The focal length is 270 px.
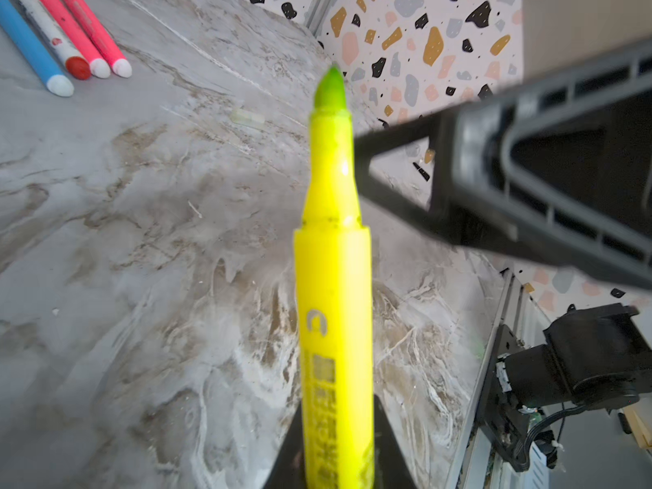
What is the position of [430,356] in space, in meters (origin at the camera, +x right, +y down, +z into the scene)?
(0.122, 0.121, 0.304)

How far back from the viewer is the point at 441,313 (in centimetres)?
36.0

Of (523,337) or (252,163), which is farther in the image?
(523,337)

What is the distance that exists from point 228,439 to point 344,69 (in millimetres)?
764

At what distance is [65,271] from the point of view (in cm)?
17.5

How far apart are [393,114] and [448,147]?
0.68 meters

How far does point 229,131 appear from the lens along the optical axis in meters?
0.32

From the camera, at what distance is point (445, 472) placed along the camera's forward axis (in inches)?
9.26

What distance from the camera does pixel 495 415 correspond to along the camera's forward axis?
0.262ft

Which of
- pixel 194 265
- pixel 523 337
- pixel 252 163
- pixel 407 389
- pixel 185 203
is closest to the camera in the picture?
pixel 194 265

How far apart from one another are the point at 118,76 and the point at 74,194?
5.55 inches

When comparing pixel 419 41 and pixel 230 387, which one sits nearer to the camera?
pixel 230 387

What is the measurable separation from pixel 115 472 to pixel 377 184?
0.591 ft

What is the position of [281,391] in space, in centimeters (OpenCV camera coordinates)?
(-3.1, 10.0, 20.0)

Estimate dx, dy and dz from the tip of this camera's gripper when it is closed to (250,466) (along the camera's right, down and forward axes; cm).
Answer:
(-5.2, 7.2, 7.5)

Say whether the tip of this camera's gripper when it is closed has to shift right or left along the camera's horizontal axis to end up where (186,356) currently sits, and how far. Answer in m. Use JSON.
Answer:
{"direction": "left", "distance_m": 0.095}

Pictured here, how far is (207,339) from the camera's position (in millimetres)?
194

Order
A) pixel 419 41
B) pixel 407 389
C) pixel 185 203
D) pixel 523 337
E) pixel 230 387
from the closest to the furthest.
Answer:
pixel 230 387
pixel 185 203
pixel 407 389
pixel 523 337
pixel 419 41

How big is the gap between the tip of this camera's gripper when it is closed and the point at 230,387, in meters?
0.12

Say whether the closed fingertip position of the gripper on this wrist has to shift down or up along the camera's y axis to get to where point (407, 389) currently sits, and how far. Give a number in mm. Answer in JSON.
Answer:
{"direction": "down", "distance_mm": 79}

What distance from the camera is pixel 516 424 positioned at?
0.229 ft

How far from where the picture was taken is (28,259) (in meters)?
0.17

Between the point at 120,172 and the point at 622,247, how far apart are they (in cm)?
29.1

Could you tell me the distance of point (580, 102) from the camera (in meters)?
0.06

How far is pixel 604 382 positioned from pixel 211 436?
357 mm

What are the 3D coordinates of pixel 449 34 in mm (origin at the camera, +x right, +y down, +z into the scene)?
(252, -396, 558)

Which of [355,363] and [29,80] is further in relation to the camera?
[29,80]
